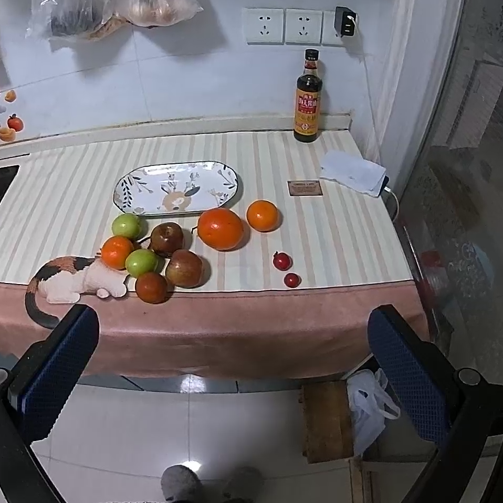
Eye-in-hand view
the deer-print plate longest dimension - 28.0 centimeters.
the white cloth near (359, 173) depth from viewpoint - 71.1 centimeters.
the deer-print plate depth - 72.7 centimeters.
